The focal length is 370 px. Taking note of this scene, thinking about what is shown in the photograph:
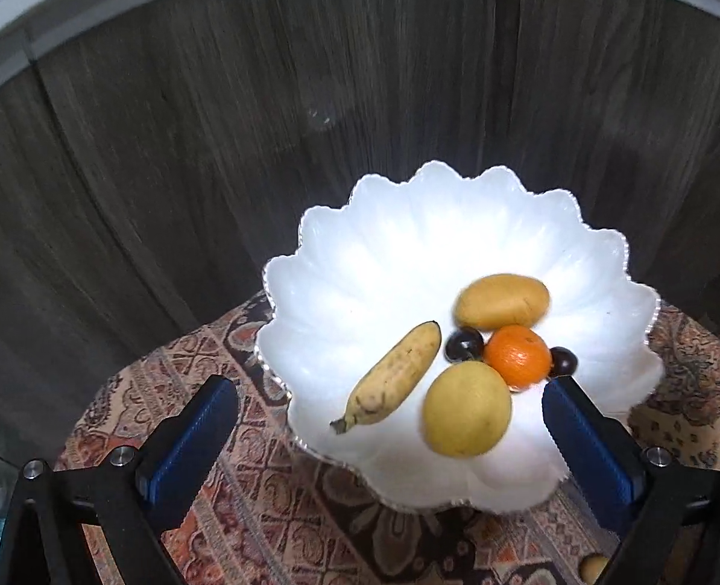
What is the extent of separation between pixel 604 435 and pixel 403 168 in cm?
38.7

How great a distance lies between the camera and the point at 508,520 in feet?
0.65

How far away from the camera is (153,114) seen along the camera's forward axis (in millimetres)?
231

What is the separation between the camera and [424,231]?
31.6 cm

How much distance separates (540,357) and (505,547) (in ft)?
0.43

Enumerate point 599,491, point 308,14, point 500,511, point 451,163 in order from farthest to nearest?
point 451,163, point 308,14, point 500,511, point 599,491

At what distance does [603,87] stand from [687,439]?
0.33 meters

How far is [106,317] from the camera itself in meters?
0.32

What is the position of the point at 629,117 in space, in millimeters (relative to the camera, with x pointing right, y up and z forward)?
(249, 162, 250)

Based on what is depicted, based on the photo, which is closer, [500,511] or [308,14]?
[500,511]

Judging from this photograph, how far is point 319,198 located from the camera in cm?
37.8

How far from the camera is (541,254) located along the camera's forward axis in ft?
0.96

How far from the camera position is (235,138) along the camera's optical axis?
285 millimetres

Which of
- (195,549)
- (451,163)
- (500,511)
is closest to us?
(500,511)

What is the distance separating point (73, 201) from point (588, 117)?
0.48 m

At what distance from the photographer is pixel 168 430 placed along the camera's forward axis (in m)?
0.08

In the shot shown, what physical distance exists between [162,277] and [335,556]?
28.7cm

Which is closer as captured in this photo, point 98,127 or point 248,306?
point 98,127

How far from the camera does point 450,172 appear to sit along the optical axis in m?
0.32

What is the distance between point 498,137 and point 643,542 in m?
0.47

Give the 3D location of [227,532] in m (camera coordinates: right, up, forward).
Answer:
(-0.094, -0.165, 0.206)

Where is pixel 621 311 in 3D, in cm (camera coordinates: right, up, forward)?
(19.6, -1.7, 23.1)

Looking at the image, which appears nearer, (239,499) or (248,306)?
(239,499)
